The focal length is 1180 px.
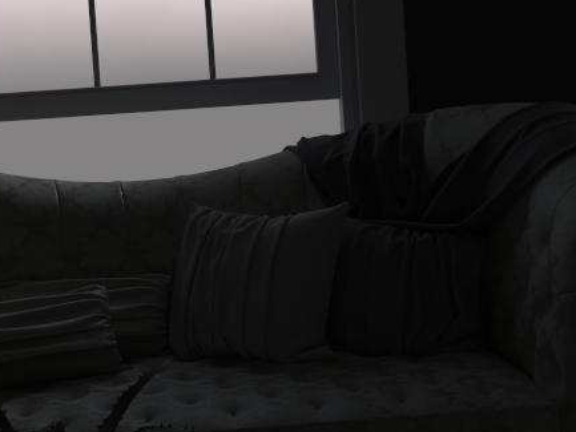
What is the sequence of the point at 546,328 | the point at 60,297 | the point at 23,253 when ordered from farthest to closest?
the point at 23,253 > the point at 60,297 > the point at 546,328

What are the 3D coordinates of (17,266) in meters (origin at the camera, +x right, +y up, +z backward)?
(-0.84, -0.16, -3.66)

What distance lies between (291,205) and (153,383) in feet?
2.69

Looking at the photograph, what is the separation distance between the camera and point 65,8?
169 inches

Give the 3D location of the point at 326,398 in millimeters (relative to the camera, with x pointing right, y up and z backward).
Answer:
(95, -456, -2989)

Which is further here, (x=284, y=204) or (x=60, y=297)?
(x=284, y=204)

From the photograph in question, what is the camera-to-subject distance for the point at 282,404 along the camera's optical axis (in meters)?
2.93

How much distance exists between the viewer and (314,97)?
4.37 meters

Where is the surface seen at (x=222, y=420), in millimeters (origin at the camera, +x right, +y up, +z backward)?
(-159, -495, -2877)

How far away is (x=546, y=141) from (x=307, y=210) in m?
0.82

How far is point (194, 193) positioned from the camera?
12.5ft

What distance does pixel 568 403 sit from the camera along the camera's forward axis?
291 centimetres

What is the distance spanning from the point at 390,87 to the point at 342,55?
0.21 metres

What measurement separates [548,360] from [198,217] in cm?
116

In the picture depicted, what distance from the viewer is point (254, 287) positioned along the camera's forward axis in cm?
339

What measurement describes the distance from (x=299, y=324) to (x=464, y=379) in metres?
0.53

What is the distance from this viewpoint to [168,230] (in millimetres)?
3744

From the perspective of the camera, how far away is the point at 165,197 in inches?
150

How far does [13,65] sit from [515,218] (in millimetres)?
1975

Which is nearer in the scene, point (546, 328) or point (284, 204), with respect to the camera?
point (546, 328)

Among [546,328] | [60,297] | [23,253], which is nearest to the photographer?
[546,328]

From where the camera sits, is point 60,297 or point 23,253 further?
point 23,253

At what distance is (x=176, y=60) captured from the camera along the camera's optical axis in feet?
14.2
